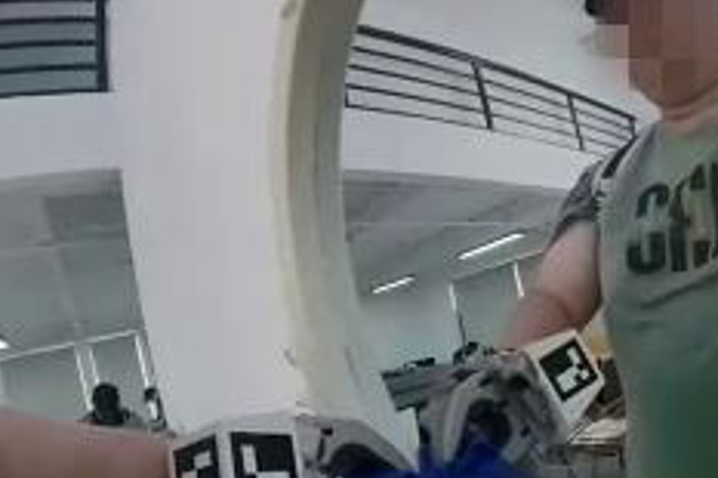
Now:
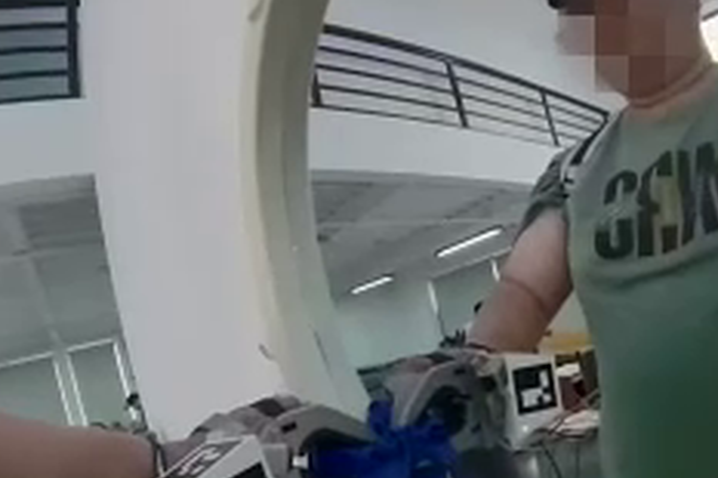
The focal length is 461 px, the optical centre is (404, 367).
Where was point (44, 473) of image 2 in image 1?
[62, 475]
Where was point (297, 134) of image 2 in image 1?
[329, 134]
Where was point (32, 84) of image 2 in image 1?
[60, 77]
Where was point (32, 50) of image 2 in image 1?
[60, 44]
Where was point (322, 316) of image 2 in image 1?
[351, 325]
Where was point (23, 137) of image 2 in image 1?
[49, 130]
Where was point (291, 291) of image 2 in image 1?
[319, 297]
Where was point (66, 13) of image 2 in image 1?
[95, 7]
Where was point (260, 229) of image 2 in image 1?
[289, 233]
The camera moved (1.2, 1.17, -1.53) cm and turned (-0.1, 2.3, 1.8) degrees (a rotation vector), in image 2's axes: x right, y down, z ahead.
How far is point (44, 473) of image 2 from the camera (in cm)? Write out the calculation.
In image 1: (62, 475)
Lens distortion: too large to triangulate
Depth: about 29.9 cm
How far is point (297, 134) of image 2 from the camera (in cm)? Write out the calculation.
In image 1: (329, 134)
Lens distortion: too large to triangulate
Depth: about 47.4 cm
